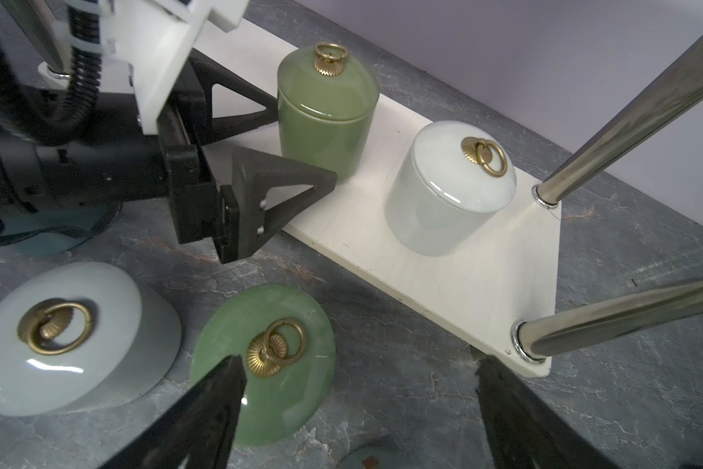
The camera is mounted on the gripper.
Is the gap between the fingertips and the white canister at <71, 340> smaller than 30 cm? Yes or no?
Yes
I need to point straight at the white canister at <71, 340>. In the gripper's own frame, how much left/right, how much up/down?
Left: 15.1 cm, then down: 2.9 cm
